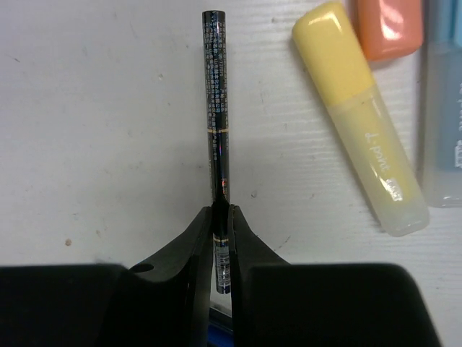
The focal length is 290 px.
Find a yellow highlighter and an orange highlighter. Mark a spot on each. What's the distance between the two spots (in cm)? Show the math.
Yellow highlighter: at (326, 41), depth ≈ 12.1 cm
Orange highlighter: at (390, 27), depth ≈ 11.7 cm
Difference across the image ≈ 2.6 cm
Depth difference = 12.1 - 11.7 = 0.4 cm
Straight-line distance = √(difference across the image² + depth difference²) = √(2.6² + 0.4²) = 2.6 cm
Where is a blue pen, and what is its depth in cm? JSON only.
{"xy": [442, 184], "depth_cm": 13.8}
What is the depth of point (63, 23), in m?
0.152
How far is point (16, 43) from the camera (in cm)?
15.8
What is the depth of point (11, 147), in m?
0.176
